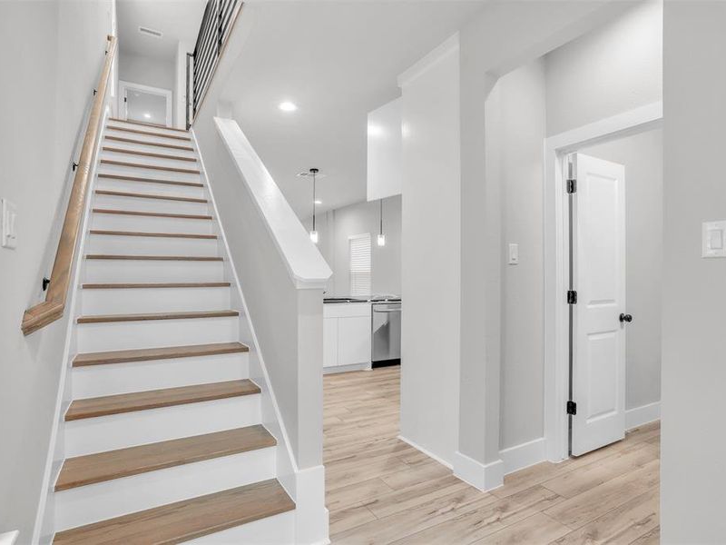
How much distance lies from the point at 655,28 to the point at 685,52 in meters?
1.19

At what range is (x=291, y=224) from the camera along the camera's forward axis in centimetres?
206

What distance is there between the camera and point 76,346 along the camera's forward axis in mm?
2180

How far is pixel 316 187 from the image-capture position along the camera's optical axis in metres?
7.26

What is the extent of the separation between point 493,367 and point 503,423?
1.41ft

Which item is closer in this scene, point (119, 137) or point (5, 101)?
point (5, 101)

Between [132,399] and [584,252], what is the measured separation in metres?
2.82

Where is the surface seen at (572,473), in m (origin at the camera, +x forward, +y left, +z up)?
(2.50, -1.25, -1.20)

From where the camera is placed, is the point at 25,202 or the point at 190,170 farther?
the point at 190,170

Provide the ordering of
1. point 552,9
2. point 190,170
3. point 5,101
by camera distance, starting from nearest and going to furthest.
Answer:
1. point 5,101
2. point 552,9
3. point 190,170

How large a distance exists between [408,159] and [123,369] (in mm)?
2176

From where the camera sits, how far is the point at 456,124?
2510 mm

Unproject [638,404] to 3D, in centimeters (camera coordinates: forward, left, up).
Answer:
(335, -220, -105)

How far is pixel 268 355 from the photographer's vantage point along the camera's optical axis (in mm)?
2143

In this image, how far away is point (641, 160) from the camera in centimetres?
335

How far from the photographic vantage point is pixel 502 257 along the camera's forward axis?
2456 millimetres

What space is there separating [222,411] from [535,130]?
2465 mm

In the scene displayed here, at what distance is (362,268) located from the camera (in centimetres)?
830

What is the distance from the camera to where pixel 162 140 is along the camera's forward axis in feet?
15.9

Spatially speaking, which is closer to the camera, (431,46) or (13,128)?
(13,128)

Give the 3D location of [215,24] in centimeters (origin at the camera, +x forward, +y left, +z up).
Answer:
(380, 134, 225)

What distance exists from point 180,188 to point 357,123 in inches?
70.1

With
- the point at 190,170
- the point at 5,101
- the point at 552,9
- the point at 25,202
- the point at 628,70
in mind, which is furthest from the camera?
the point at 190,170
